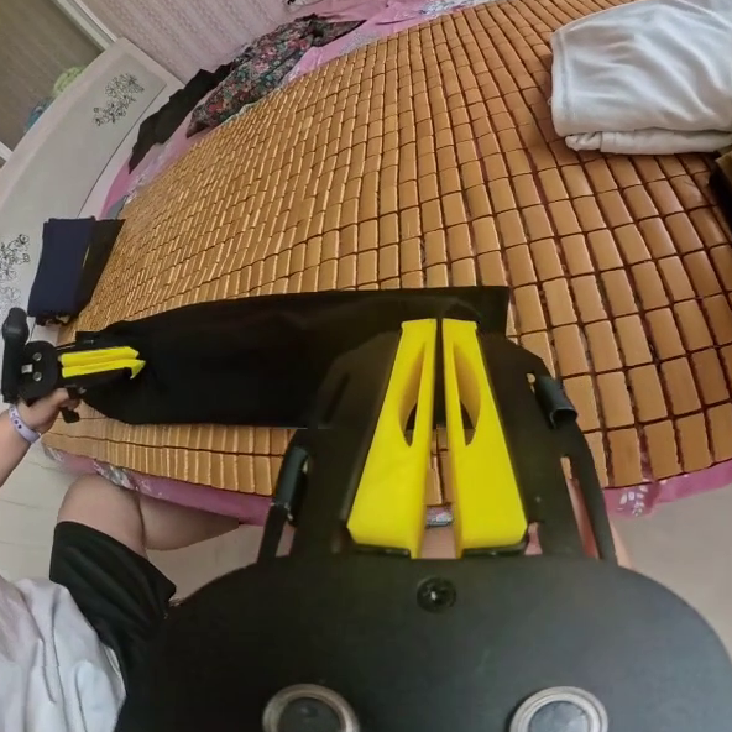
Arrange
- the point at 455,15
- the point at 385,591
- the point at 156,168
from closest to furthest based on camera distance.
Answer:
1. the point at 385,591
2. the point at 455,15
3. the point at 156,168

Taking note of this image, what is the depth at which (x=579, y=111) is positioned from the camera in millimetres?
215

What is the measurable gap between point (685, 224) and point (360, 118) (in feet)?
1.50

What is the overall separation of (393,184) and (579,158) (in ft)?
0.66

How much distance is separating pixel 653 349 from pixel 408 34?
73.3 cm

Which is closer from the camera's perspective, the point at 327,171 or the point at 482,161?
the point at 482,161

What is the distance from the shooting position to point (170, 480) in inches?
16.56

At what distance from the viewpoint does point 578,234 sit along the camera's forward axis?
0.23m

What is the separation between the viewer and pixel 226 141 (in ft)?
2.30

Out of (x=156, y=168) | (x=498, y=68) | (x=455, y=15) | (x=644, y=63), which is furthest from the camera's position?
(x=156, y=168)

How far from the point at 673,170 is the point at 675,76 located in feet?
0.32

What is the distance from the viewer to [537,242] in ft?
0.82

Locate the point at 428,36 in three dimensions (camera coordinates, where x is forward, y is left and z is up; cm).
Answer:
(44.9, -8.4, 60.5)

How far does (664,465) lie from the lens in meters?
0.17

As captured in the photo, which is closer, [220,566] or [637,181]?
[637,181]

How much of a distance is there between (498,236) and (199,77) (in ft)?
5.55

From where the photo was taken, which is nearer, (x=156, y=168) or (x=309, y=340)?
(x=309, y=340)

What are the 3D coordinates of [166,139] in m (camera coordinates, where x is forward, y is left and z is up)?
(1.109, 0.860, 0.860)

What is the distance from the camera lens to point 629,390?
7.55 inches

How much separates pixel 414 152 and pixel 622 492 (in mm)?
402

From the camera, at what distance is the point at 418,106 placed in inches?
15.20

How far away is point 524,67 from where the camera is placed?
31.5 cm

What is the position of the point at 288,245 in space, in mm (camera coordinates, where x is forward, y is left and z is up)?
(414, 100, 146)
